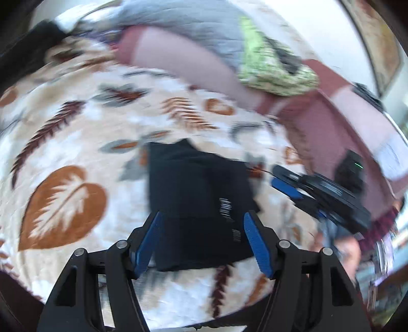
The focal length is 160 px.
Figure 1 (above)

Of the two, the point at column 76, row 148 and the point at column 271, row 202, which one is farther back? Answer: the point at column 271, row 202
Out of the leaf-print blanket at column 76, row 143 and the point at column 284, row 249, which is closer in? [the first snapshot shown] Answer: the point at column 284, row 249
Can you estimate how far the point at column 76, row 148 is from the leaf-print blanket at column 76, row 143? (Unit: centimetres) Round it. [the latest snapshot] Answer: around 1 cm
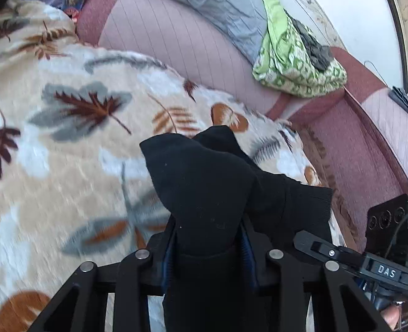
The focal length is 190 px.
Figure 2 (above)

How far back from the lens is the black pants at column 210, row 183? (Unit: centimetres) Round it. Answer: around 11 cm
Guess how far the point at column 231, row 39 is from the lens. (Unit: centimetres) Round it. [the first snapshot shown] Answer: around 44 cm
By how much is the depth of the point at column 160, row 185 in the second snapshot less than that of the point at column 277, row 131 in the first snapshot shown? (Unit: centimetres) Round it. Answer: 57 cm
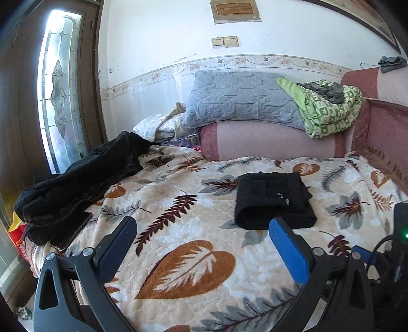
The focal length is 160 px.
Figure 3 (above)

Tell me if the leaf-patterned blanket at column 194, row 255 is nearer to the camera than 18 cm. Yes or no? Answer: no
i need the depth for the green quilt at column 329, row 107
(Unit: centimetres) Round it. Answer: around 47 cm
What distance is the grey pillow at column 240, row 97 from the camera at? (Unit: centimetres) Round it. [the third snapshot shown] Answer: around 65 cm
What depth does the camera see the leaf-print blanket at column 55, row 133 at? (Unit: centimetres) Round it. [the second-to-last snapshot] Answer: around 17 cm
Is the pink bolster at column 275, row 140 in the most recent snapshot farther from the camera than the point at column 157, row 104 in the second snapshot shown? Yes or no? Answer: yes
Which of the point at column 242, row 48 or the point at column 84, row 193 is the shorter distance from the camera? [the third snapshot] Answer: the point at column 84, row 193
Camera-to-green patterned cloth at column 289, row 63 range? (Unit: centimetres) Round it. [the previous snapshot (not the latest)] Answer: around 43 cm
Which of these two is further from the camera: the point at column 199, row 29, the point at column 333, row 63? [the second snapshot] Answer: the point at column 333, row 63
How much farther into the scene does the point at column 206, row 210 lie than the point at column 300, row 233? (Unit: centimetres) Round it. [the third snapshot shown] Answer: around 12 cm
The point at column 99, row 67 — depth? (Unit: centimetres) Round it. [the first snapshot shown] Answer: around 34 cm
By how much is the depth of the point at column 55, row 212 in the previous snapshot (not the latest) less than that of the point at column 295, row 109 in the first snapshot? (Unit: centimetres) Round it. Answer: 59 cm
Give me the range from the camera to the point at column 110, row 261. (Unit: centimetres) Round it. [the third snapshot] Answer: around 6 cm
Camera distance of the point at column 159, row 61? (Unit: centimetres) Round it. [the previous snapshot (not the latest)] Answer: around 42 cm
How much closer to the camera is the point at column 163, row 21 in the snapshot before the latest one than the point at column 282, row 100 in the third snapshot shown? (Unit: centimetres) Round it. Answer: 23 cm
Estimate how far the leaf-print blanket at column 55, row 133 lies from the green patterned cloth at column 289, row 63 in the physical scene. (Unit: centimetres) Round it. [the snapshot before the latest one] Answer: around 55 cm
